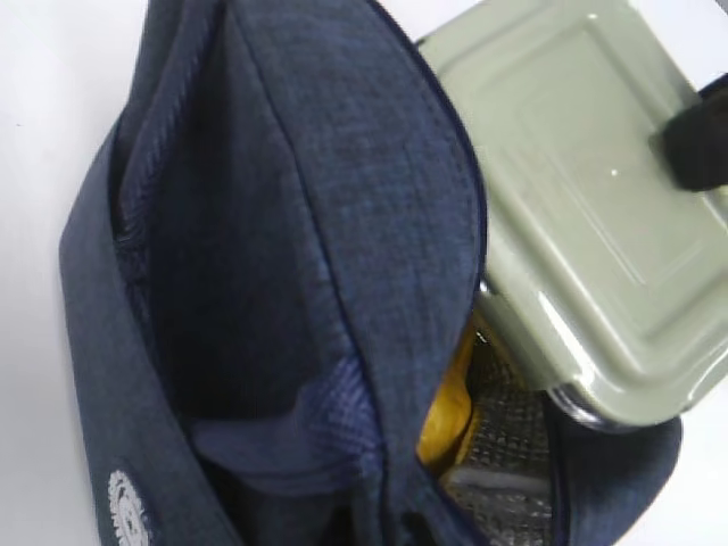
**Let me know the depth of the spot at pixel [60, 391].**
I'd estimate 28.7 centimeters.

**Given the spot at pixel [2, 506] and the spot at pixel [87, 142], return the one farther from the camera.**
The spot at pixel [87, 142] sits farther back.

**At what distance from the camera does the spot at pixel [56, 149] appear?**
Close to 33.0 centimeters.

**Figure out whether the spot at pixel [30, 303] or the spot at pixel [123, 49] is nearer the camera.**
It looks like the spot at pixel [30, 303] is nearer.

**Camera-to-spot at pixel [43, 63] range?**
Roughly 34.6 centimeters from the viewpoint.

